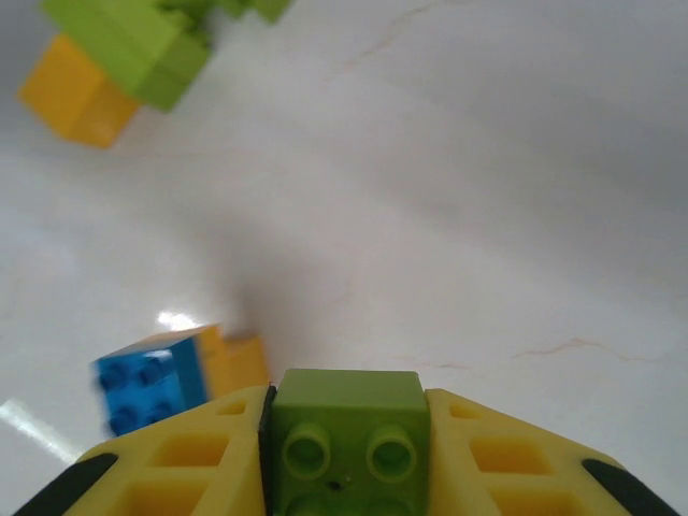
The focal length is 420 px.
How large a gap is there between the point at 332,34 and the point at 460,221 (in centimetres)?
10.8

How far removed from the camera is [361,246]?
20.6 cm

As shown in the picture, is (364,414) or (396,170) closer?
(364,414)

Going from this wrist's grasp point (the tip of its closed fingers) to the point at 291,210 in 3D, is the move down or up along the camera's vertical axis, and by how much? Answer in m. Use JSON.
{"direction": "up", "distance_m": 0.058}

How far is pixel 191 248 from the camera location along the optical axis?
22.3 cm

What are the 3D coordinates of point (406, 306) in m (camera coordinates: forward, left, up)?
(0.204, -0.031, -0.024)

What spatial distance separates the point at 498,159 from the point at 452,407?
0.461ft

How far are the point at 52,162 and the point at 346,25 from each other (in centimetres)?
17.9

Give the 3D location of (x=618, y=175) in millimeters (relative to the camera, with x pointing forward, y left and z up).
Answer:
(181, -120, 36)

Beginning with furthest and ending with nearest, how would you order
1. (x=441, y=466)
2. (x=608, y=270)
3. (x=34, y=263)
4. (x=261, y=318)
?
(x=34, y=263) → (x=261, y=318) → (x=608, y=270) → (x=441, y=466)

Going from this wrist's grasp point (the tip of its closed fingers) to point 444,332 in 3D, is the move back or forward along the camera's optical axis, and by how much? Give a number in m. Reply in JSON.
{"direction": "forward", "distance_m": 0.107}

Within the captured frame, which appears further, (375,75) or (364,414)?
(375,75)

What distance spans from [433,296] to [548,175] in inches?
2.93

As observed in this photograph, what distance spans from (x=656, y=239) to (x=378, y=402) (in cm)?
16.6

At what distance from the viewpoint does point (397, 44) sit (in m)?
0.195

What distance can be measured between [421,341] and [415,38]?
5.58 inches

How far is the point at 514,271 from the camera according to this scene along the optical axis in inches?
7.59

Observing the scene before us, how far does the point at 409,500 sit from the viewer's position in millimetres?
79

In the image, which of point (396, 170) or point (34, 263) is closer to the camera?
point (396, 170)

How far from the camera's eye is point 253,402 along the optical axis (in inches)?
3.22

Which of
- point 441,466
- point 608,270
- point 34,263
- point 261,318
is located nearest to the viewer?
point 441,466

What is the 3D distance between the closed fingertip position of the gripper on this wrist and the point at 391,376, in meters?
0.012

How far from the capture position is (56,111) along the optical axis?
0.198m

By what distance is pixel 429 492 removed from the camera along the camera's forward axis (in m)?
0.075

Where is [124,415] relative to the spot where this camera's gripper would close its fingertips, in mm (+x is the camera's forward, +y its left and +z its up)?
(52, 77, -21)

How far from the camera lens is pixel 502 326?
0.196 metres

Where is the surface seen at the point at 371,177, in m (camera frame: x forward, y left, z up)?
(0.202, -0.014, 0.038)
